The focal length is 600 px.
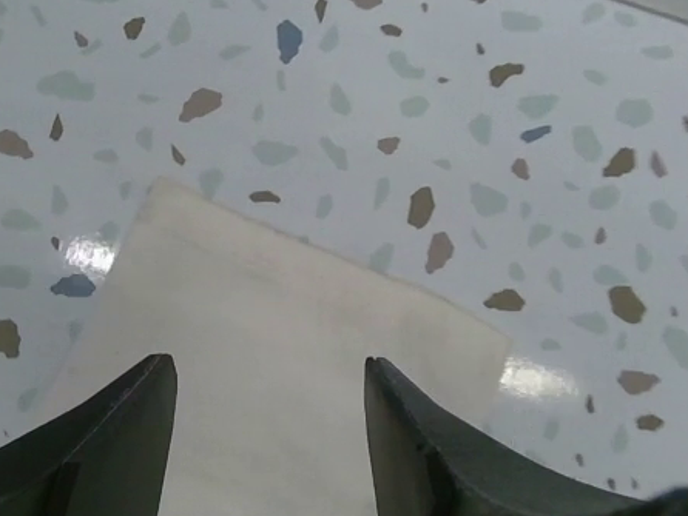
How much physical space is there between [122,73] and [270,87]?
0.070m

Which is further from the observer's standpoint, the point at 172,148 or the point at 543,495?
the point at 172,148

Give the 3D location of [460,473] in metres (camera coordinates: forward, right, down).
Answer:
(0.079, 0.015, 0.028)

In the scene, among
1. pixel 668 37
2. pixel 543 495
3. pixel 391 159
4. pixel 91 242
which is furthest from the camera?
pixel 668 37

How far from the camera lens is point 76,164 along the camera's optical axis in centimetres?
27.1

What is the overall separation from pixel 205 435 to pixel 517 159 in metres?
0.199

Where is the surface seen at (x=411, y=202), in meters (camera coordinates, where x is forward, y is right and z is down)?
(0.293, 0.032, -0.027)

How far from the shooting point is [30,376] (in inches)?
10.19

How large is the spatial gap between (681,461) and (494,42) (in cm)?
22.5

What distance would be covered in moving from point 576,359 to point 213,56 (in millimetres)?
228

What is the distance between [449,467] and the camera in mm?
82

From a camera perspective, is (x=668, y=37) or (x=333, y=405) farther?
(x=668, y=37)

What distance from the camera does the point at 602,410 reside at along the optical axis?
0.297 metres

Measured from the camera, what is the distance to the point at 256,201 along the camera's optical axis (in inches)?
11.09

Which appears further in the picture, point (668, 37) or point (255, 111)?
point (668, 37)

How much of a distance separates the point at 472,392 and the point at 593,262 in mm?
88

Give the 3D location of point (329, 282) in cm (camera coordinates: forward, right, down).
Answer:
(28.3, -0.7, 1.2)

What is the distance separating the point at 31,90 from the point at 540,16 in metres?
0.252

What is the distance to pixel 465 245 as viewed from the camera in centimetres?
29.5

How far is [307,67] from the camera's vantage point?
0.957ft

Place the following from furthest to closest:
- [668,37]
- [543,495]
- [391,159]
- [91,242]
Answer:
[668,37]
[391,159]
[91,242]
[543,495]

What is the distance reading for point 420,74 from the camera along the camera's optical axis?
0.300 m

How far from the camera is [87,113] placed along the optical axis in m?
0.274
